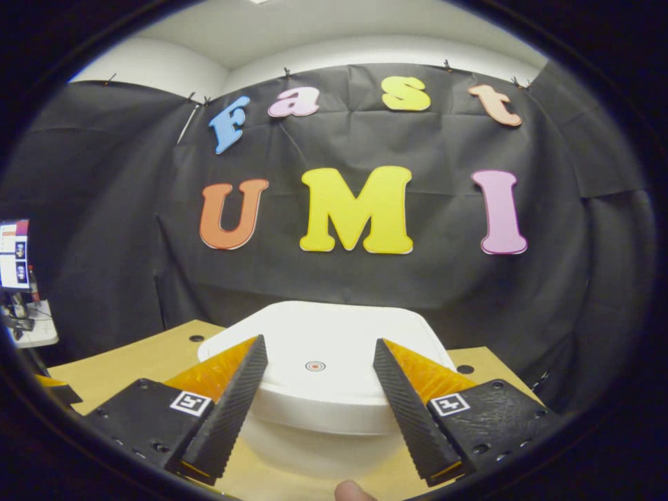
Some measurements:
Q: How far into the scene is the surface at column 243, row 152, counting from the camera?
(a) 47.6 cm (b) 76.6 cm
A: b
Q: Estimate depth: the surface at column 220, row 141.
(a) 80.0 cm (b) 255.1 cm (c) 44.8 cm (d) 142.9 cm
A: a
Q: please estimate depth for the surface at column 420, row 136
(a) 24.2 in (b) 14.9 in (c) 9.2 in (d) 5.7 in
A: a
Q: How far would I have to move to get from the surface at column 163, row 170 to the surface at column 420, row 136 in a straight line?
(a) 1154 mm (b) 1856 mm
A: a
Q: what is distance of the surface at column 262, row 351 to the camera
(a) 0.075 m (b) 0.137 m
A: b
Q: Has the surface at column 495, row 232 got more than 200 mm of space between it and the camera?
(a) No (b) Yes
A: b
